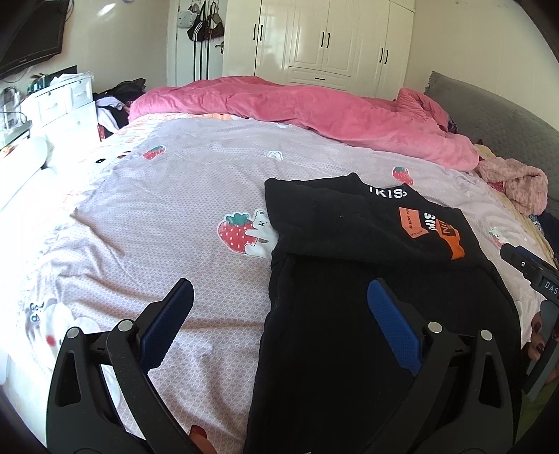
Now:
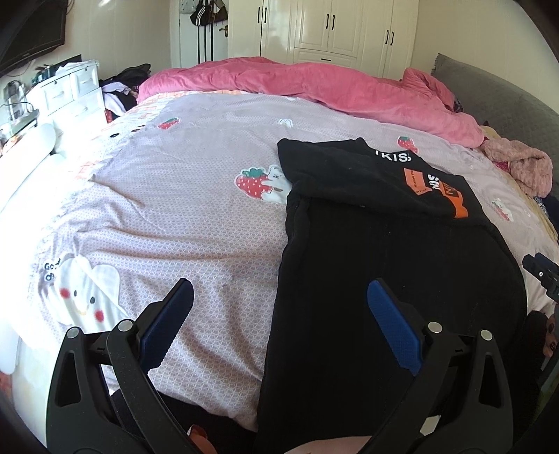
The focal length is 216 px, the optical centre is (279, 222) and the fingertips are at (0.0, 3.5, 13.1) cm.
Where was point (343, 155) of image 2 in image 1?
[335, 198]
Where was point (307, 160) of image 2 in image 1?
[295, 208]
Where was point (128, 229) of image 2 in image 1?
[107, 281]
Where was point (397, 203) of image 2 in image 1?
[390, 254]
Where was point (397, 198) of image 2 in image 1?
[390, 248]
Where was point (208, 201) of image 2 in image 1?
[188, 254]
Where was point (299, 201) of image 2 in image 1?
[285, 259]
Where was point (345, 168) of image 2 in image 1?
[336, 216]
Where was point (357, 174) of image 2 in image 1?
[348, 222]
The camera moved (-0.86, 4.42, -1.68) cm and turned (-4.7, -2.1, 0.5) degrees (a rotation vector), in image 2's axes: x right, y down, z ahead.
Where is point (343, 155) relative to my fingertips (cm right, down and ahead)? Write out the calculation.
In image 1: (335, 198)
Lens distortion: too large to triangulate
Depth by eye ~ 31.8 cm
Right of the camera ~ 10.1 cm
Down from the camera ~ -10.6 cm
Offset = (right, down, depth) - fingertips = (10.1, -10.6, 31.8) - (0.0, 3.5, 13.1) = (10.1, -14.1, 18.7) cm
Would the fingertips close on that exact spot? no
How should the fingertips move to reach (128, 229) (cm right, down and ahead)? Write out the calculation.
In image 1: (107, 281)
Lens distortion: too large to triangulate
Depth by eye ~ 20.7 cm
Right of the camera ~ -17.7 cm
Down from the camera ~ 0.8 cm
Offset = (right, down, depth) - fingertips = (-17.7, 0.8, 20.7) - (0.0, 3.5, 13.1) = (-17.7, -2.7, 7.6) cm
Would the fingertips close on that exact spot? no
